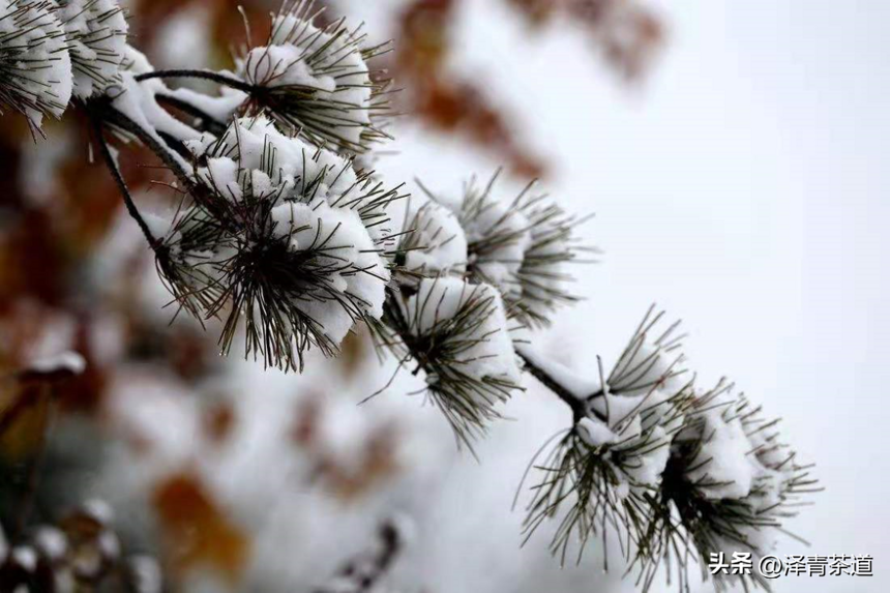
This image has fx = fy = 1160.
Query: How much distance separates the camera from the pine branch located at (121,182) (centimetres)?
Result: Roughly 64.9 cm.
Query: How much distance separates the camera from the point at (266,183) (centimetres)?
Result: Roughly 59.7 cm.
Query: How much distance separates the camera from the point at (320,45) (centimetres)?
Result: Roughly 70.6 cm.
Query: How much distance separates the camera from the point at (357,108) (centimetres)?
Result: Roughly 70.8 cm.
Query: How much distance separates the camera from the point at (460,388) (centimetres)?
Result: Roughly 68.3 cm.
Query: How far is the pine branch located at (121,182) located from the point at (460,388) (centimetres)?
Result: 22.5 cm or so.
